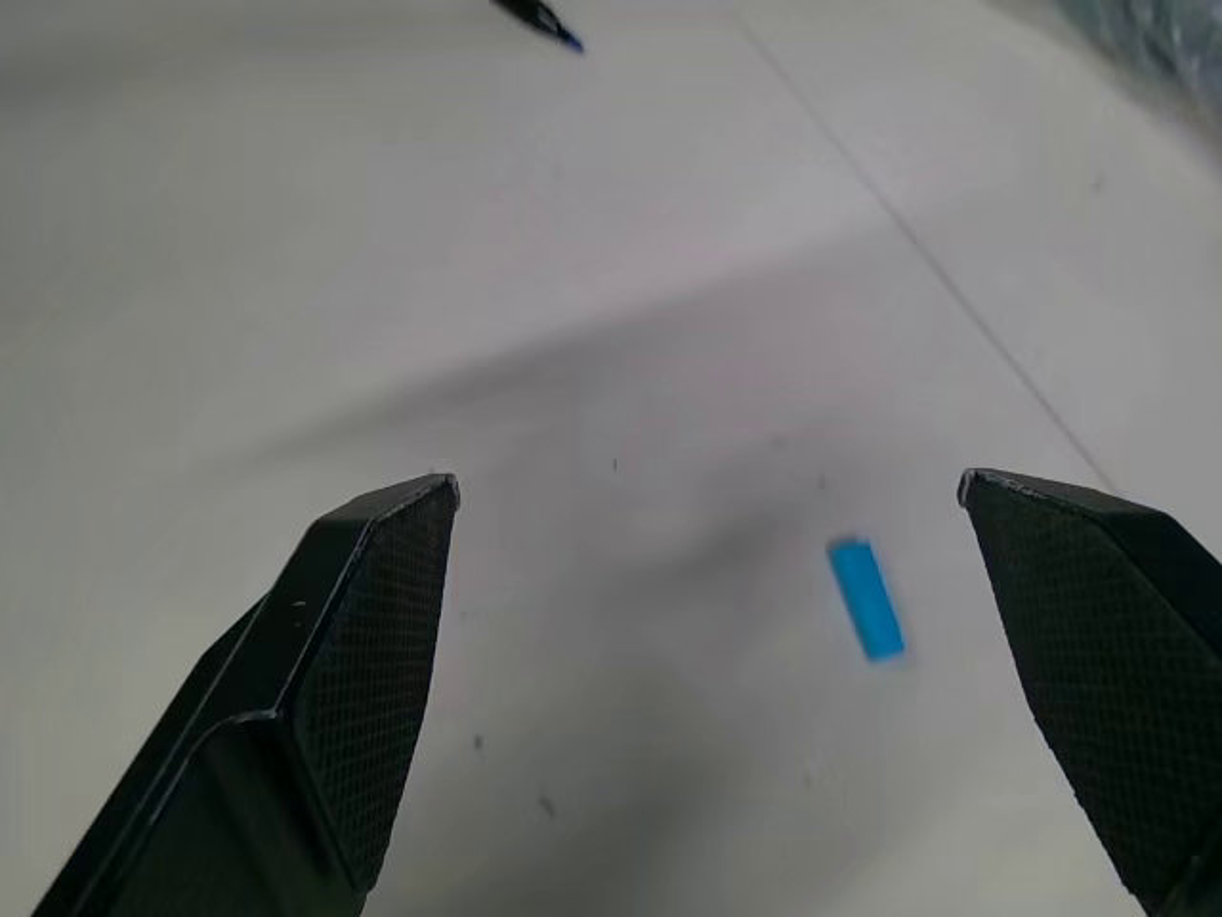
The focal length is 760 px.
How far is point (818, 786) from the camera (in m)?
0.162
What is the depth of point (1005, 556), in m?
0.093
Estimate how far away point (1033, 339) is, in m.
0.292
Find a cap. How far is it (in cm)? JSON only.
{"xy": [867, 597], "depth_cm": 20.4}
